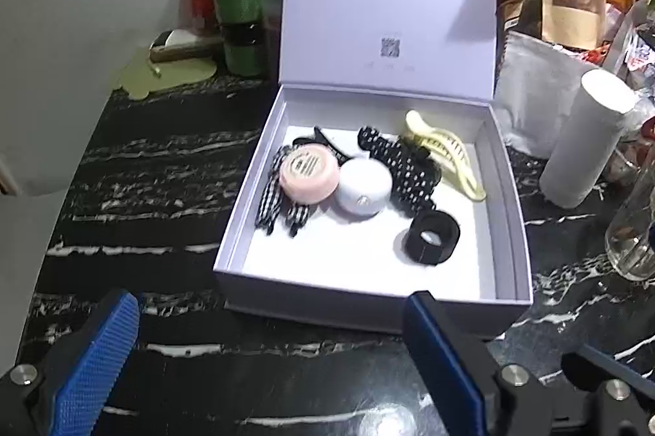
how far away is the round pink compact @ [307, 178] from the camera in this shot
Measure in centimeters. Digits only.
32.2
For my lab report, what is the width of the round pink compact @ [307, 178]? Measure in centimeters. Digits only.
5.1
